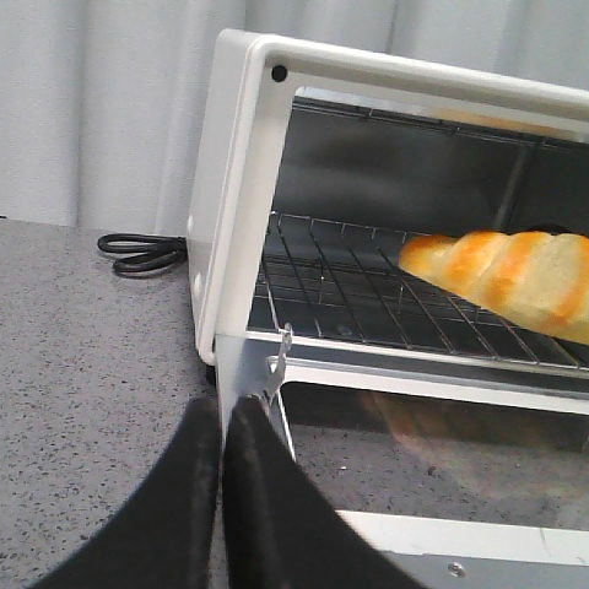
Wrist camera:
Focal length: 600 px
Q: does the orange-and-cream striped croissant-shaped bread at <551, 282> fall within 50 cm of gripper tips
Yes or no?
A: yes
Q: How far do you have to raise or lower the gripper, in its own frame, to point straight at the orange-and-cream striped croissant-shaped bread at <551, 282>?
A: down by 5.0 cm
